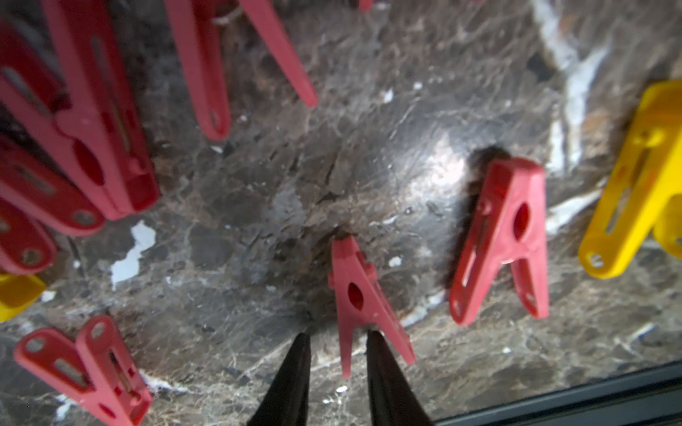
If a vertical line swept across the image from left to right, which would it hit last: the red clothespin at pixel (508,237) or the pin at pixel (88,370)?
The red clothespin
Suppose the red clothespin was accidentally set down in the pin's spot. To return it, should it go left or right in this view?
Right
